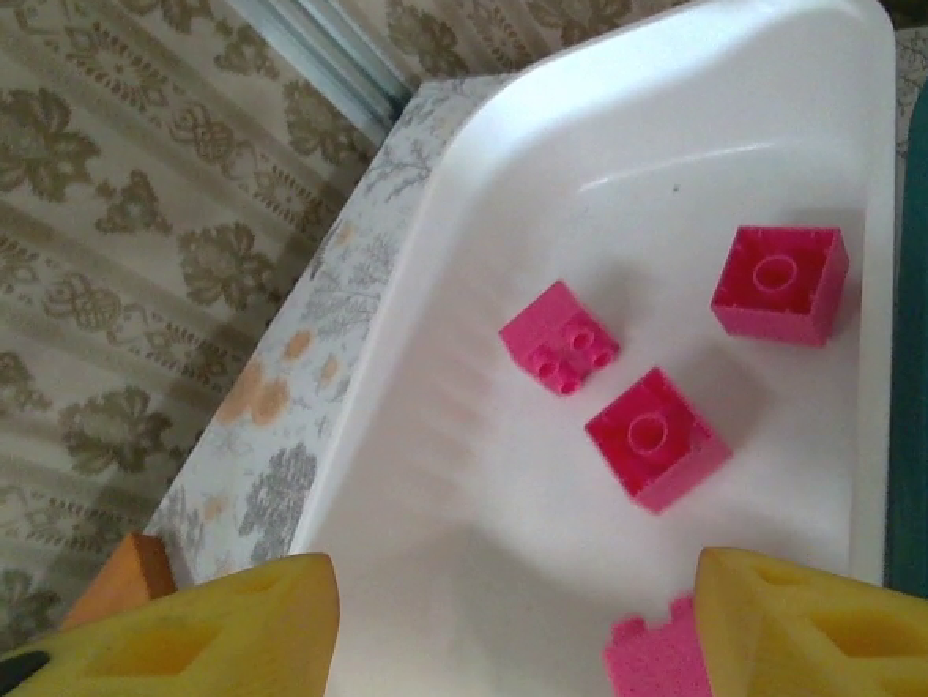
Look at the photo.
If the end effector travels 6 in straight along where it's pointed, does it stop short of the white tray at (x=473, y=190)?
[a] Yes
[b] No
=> a
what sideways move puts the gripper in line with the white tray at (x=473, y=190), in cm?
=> left 1.5 cm
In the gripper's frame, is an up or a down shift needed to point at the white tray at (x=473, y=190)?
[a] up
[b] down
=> a
